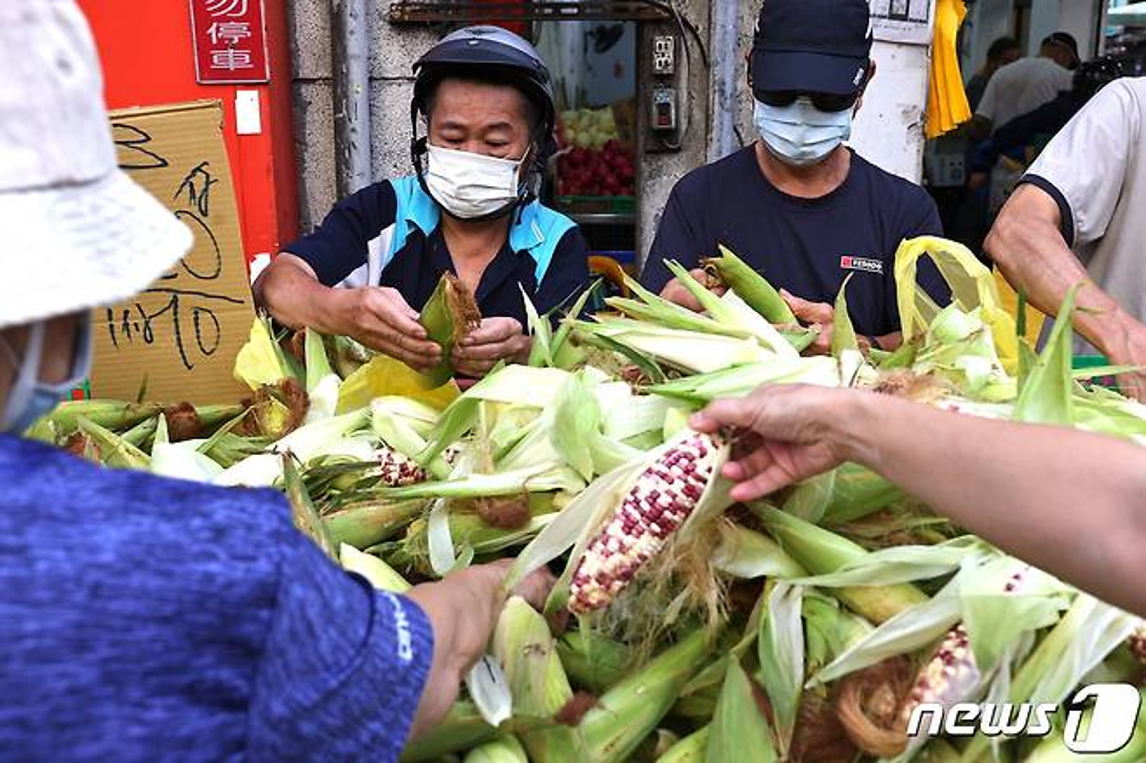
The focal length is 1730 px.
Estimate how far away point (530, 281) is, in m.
2.39
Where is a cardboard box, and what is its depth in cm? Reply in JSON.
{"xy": [199, 286], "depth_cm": 224.8}
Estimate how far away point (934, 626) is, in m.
1.44
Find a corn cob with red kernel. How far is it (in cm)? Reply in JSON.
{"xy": [645, 521], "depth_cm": 148.3}
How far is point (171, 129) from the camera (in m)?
2.23
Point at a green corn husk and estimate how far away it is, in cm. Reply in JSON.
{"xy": [835, 558], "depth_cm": 150.2}
